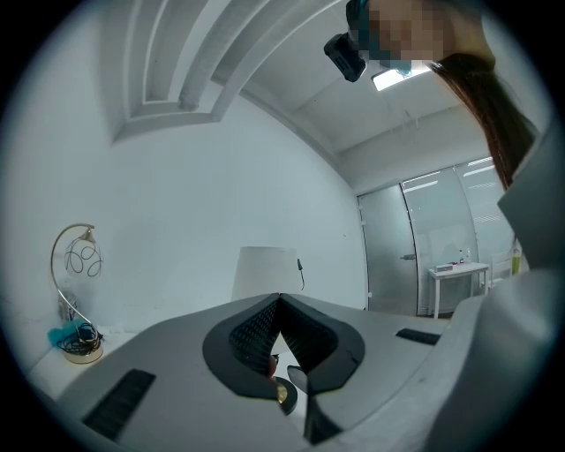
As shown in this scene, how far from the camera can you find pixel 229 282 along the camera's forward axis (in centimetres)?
62.7

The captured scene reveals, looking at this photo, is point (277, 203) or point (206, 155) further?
point (277, 203)

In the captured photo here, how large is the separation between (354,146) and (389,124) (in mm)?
898

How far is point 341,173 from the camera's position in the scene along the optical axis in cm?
266.9

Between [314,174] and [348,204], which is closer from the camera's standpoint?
[314,174]

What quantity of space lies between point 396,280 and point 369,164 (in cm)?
226.6

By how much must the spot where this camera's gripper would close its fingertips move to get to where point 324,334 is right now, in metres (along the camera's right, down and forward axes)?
(0.014, 0.004, -0.052)

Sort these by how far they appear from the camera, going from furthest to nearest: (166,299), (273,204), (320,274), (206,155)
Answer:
(320,274) > (273,204) > (206,155) > (166,299)

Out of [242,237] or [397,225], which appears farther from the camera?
[397,225]

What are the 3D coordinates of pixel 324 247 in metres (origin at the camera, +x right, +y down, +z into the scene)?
(0.418, 0.219, 1.301)

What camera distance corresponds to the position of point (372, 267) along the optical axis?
212.2 centimetres

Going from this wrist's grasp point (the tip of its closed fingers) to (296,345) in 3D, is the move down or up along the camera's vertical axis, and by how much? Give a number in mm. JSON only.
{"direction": "down", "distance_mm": 34}

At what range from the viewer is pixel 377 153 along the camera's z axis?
2208 millimetres

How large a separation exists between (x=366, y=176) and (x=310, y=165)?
1.66 meters

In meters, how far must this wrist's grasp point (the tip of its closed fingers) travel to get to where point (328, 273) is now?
1.32

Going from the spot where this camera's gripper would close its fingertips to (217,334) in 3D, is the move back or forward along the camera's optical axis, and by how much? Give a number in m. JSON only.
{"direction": "back", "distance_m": 0.059}

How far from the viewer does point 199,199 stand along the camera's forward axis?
1.997 ft

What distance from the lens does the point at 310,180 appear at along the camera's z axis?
139.4cm

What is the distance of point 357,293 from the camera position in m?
1.75

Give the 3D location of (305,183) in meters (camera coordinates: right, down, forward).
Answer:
(0.234, -0.434, 1.311)

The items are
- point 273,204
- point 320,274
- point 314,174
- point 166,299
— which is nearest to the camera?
point 166,299

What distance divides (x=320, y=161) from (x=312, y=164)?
30.4 centimetres

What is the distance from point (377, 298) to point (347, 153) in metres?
3.10

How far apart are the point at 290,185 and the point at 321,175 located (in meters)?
0.73

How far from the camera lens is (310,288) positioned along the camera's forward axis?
1.03m

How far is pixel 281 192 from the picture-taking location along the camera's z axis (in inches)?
40.65

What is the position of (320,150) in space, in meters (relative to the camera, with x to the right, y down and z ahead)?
(0.665, -1.351, 2.163)
